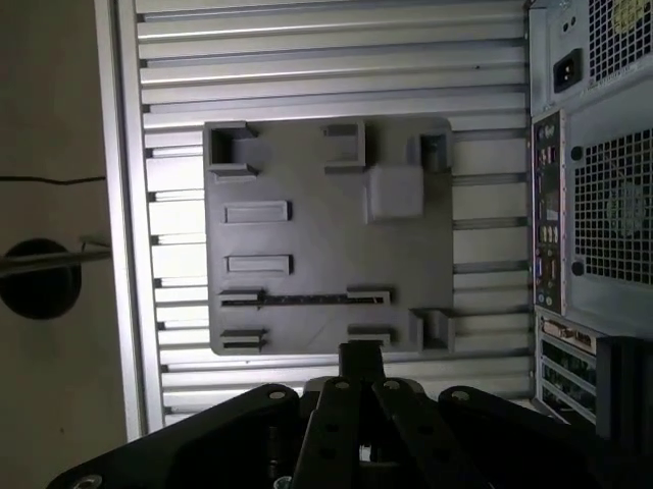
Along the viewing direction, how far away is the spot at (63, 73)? 1152mm
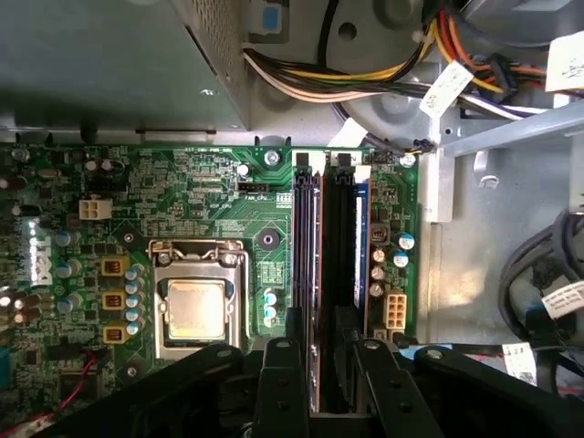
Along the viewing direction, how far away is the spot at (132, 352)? 197mm
